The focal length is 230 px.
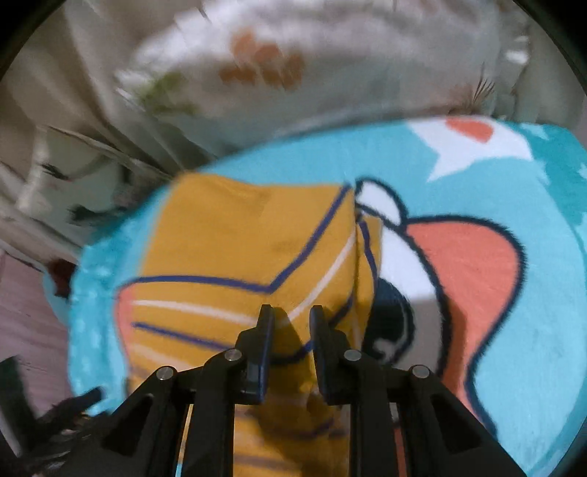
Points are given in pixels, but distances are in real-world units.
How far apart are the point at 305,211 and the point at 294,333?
84mm

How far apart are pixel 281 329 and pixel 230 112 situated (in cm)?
23.1

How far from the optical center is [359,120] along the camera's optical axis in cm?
21.1

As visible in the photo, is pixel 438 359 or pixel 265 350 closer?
pixel 265 350

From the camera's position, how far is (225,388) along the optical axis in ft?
0.192

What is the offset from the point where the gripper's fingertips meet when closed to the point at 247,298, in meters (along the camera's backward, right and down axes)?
(-0.008, -0.028, -0.008)

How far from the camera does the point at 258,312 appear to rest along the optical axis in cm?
13.3

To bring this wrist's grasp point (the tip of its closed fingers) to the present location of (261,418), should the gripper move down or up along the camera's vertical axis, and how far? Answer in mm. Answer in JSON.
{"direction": "down", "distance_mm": 51}

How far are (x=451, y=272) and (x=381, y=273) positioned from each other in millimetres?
57

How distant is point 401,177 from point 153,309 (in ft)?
0.797

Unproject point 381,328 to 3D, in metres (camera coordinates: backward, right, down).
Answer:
(-0.146, 0.065, 0.055)

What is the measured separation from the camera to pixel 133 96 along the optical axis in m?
0.175

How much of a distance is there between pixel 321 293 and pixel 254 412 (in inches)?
3.16

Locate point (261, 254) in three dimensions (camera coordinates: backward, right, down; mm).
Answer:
(-151, -19, 1)

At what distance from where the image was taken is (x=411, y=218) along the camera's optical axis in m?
0.166

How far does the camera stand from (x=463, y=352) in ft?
0.369

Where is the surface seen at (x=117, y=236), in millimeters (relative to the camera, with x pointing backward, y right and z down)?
(-375, -365, -33)

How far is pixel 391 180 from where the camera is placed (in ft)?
0.606

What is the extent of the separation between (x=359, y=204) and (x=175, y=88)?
0.756ft

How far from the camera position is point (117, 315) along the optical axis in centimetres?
28.3

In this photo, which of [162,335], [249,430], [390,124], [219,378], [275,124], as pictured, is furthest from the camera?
[275,124]

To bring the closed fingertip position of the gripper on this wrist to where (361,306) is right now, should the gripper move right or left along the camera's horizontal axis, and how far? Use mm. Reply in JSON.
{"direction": "right", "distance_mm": 47}

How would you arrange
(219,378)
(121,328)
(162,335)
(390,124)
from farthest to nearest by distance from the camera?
(121,328), (390,124), (162,335), (219,378)

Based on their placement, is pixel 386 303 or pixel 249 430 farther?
pixel 386 303

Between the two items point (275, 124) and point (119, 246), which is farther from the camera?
point (119, 246)

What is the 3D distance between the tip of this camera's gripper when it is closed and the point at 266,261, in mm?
39

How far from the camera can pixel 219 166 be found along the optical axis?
29.8 cm
